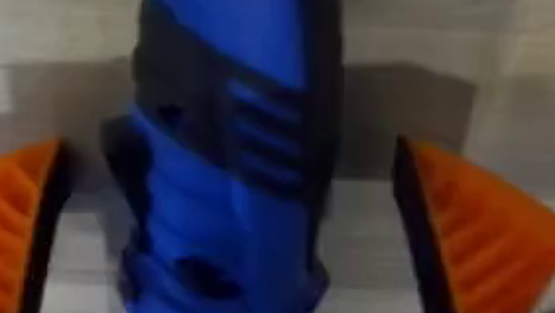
The camera depth at point (353,36) is 7.2 inches.
In this image, the depth of point (119,22) is roughly 6.8 inches.
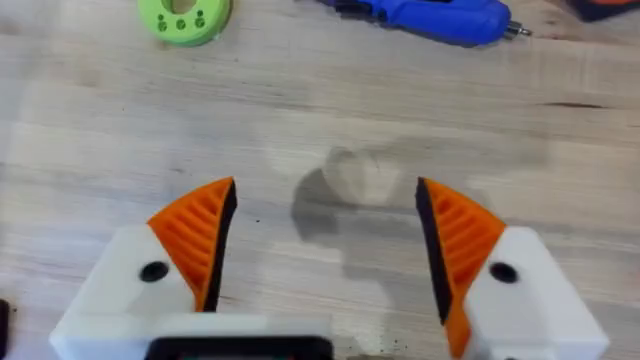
The camera depth at point (131,133) is 15.1 inches.
In this image, the depth of point (459,171) is roughly 13.8 inches.
